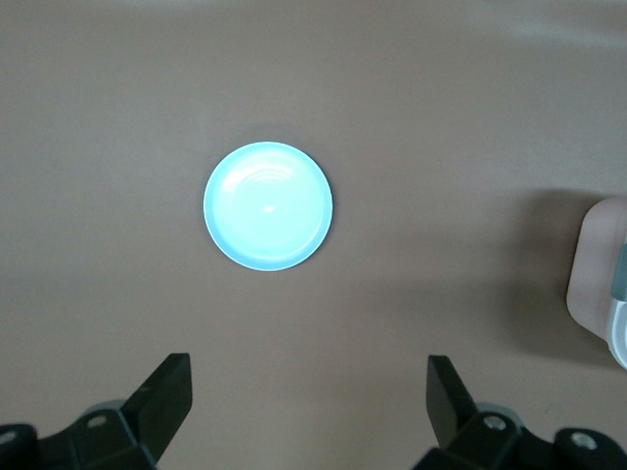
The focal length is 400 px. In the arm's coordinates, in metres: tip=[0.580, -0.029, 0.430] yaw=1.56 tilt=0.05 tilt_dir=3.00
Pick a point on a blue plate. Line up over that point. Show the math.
Blue plate: at (267, 195)
Where the gripper would land: (325, 257)
Error right in the picture ≈ -0.084 m
Error up in the picture ≈ 0.093 m
Picture right, in the arm's axes = (cos(yaw), sin(yaw)) = (cos(1.56), sin(1.56)) = (0.011, 1.000)
Picture up, in the arm's axes = (-sin(yaw), cos(yaw)) = (-1.000, 0.011)
Move = error right · picture right + error up · picture up = -0.084 · (0.011, 1.000) + 0.093 · (-1.000, 0.011) = (-0.094, -0.083) m
Goal = tip + move = (0.580, -0.029) + (-0.094, -0.083) = (0.486, -0.112) m
Length of the move = √((-0.094)² + (-0.083)²) = 0.125 m
Lined up before moving (within 0.02 m)? 0.125 ≥ 0.02, so no
